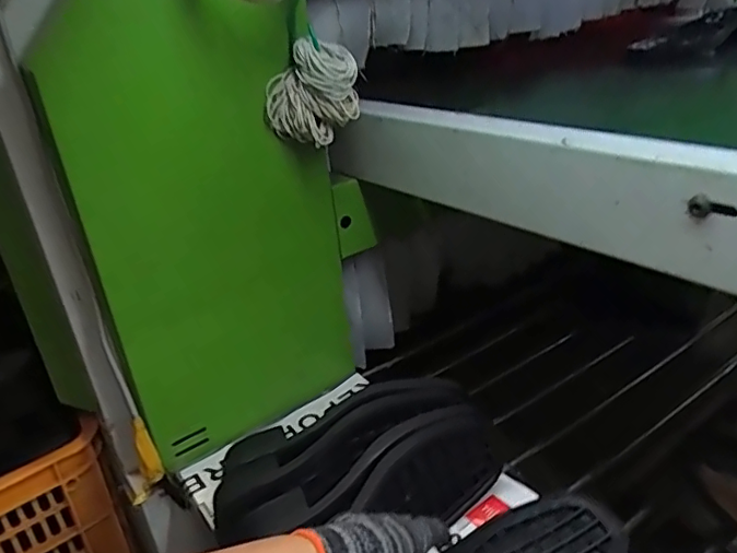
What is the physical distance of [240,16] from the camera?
52.8 cm

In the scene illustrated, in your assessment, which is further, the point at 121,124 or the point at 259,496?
the point at 259,496

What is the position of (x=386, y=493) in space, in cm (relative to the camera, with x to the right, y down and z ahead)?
(1.5, 18.5, 52.2)

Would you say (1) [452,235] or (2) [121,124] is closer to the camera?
(2) [121,124]

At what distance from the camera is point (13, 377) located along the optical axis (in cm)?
69.1

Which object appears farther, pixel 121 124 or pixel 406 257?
pixel 406 257

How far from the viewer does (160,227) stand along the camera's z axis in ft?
2.03

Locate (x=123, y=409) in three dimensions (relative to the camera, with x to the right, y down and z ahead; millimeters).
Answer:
(-278, 150, 694)

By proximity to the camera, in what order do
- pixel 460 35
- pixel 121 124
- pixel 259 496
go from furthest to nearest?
pixel 460 35 → pixel 259 496 → pixel 121 124

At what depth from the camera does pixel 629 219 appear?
0.43 m

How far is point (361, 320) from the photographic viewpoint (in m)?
0.83

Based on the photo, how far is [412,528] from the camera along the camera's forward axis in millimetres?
447

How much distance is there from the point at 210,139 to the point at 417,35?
0.30 metres

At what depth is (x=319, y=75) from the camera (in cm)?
56.2

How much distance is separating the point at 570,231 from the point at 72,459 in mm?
645

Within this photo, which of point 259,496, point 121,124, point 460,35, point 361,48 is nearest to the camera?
point 121,124

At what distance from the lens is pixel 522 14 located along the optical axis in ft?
2.67

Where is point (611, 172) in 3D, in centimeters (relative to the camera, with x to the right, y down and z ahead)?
(16.9, -7.3, 42.6)

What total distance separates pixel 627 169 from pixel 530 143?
84 millimetres

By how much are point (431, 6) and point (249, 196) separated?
310mm

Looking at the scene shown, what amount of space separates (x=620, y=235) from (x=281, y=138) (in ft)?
1.14

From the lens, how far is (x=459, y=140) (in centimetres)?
55.4

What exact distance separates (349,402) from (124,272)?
0.27m
